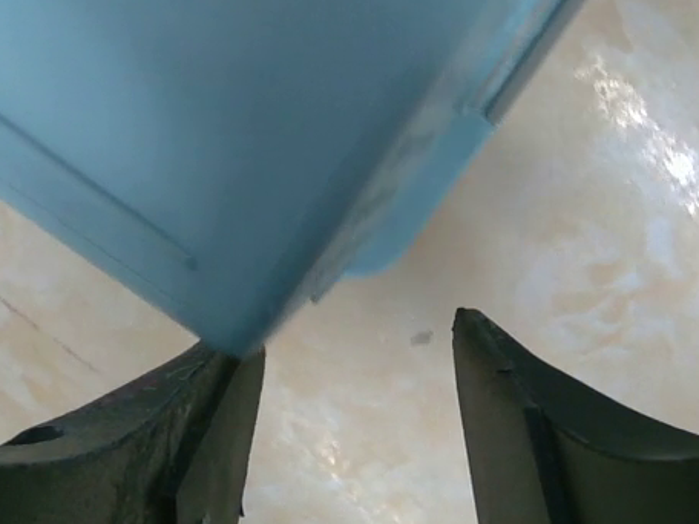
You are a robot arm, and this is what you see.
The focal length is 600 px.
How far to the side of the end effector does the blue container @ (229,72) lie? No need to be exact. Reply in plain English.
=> I'd say 18 millimeters to the left.
